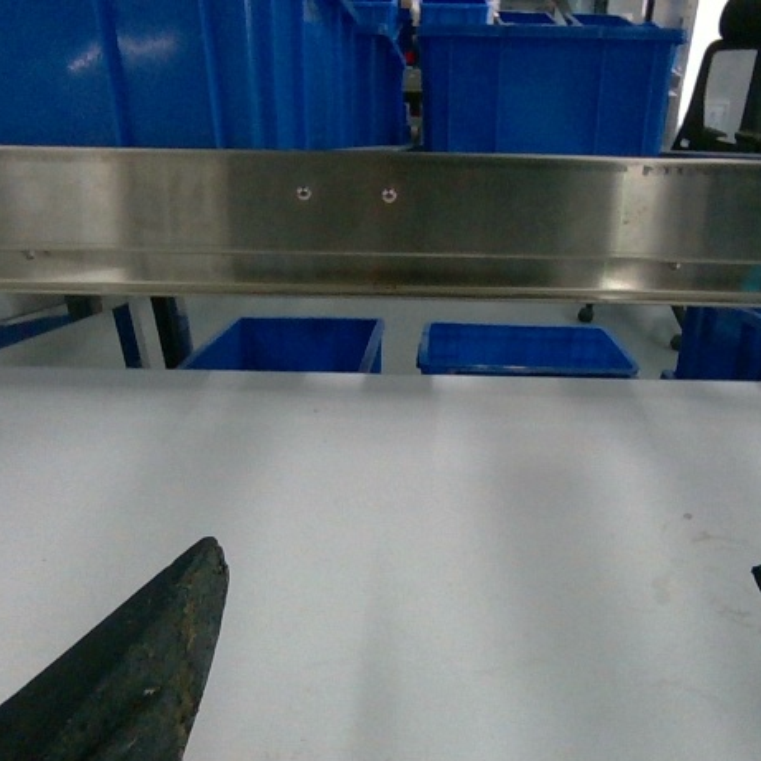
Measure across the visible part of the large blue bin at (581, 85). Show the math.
Physical size: about 32.1 cm
Endpoints: (423, 85), (667, 85)
Apparent size = 667 - 423 = 244 px
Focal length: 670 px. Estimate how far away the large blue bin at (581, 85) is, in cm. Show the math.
Depth = focal length * physical size / apparent size = 670 * 32.1 / 244 = 88.1 cm
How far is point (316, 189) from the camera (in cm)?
43.7
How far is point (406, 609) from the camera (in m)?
0.34
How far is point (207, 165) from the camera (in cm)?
43.0
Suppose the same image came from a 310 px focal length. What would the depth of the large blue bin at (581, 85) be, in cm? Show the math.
Depth = focal length * physical size / apparent size = 310 * 32.1 / 244 = 40.8 cm
